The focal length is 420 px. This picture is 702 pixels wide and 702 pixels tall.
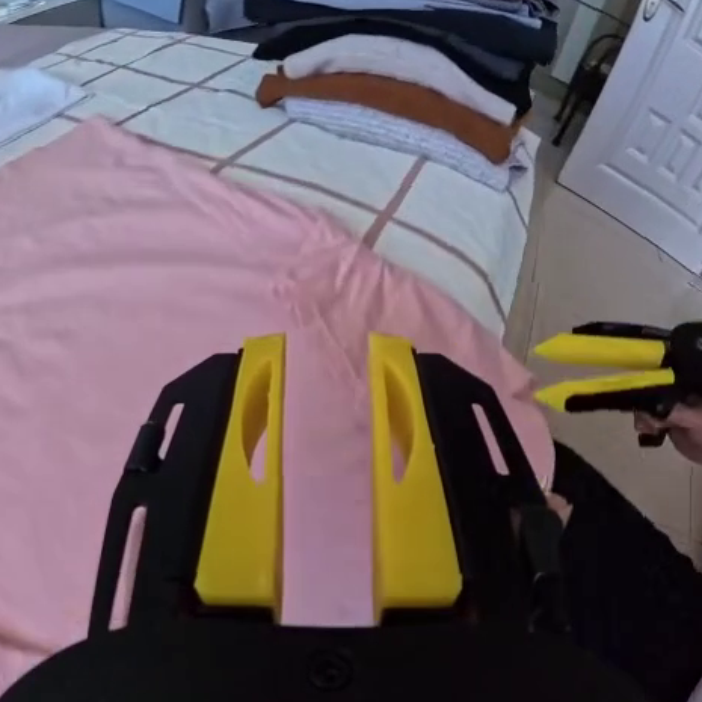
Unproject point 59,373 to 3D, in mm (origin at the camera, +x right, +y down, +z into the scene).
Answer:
(-210, 17, 261)

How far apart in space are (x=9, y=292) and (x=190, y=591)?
1.197 feet

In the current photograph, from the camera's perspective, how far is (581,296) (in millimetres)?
1480

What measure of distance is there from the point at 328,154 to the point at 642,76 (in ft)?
6.290

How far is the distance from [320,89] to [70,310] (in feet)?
1.393

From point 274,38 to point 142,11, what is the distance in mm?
1615

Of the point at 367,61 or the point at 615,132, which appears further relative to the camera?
the point at 615,132

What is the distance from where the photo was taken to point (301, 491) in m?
0.261

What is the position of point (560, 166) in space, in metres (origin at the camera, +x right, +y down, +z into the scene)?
(1.208, -1.030, 2.122)

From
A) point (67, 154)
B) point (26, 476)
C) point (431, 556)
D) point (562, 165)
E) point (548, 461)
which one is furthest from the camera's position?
point (562, 165)

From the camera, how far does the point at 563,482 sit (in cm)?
33.1

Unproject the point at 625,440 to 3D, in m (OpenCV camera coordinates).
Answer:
(0.863, 0.277, 1.161)

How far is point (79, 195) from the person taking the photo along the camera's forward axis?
372 mm

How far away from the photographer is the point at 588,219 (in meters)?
1.853

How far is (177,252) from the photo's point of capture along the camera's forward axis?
34.4 centimetres

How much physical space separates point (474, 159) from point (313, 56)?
0.814 feet

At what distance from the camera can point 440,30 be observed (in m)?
0.395

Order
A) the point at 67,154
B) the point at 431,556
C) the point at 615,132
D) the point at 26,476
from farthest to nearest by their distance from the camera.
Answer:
the point at 615,132 → the point at 67,154 → the point at 26,476 → the point at 431,556

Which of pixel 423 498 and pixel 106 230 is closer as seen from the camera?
pixel 423 498

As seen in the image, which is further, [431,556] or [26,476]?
[26,476]

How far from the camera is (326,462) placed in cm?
27.6

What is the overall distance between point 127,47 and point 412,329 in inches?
34.30

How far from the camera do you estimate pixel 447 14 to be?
37.6 cm
